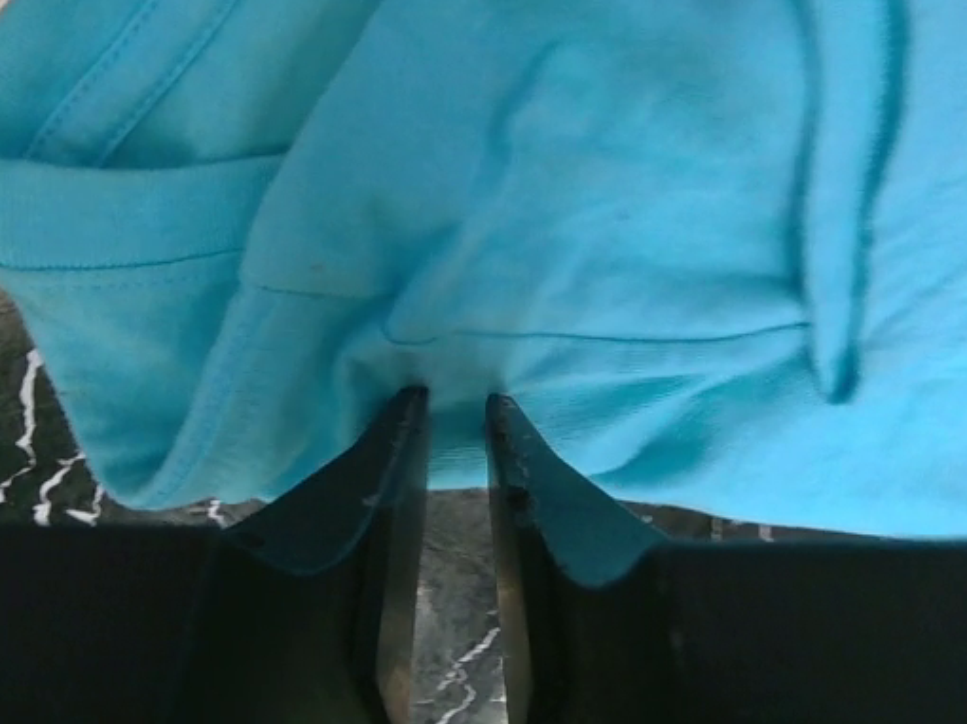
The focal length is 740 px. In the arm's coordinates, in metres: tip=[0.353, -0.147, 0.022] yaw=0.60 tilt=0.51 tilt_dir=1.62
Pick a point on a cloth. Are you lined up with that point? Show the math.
Cloth: at (615, 194)
Going straight down, the gripper lands at: (456, 409)
Error right in the image ≈ 0.028 m
Error up in the image ≈ 0.044 m
Image right, in the arm's axes = (cos(yaw), sin(yaw)) = (cos(0.60), sin(0.60)) = (0.825, 0.565)
Image up, in the arm's axes = (-sin(yaw), cos(yaw)) = (-0.565, 0.825)
Move = error right * image right + error up * image up = 0.028 * (0.825, 0.565) + 0.044 * (-0.565, 0.825) = (-0.002, 0.052) m
Goal = tip + move = (0.353, -0.147) + (-0.002, 0.052) = (0.351, -0.095) m
Length of the move = sqrt((-0.002)^2 + 0.052^2) = 0.052 m
Lined up (within 0.02 m)? 0.052 >= 0.02, so no
